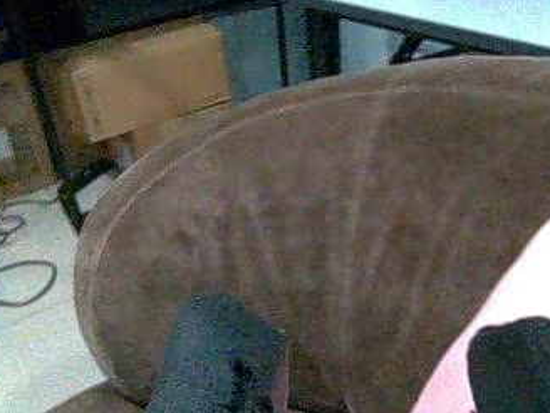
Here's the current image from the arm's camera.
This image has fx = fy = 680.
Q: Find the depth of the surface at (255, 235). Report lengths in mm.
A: about 653 mm
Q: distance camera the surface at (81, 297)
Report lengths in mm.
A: about 705 mm
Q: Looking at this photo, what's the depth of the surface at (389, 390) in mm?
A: about 593 mm
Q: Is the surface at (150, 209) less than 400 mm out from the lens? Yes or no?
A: no
